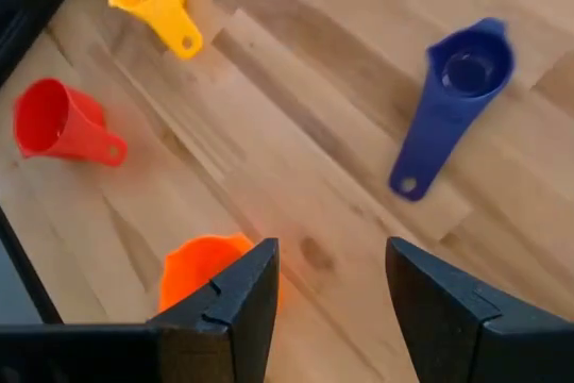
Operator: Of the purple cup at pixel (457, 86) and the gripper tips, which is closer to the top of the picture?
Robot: The purple cup at pixel (457, 86).
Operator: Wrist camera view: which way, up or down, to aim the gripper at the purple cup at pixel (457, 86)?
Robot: Up.
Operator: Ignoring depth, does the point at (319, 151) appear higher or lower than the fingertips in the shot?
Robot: Higher.
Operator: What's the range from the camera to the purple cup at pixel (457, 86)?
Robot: 25.2 cm.
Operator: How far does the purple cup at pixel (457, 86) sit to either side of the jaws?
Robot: Right by 10.2 cm.
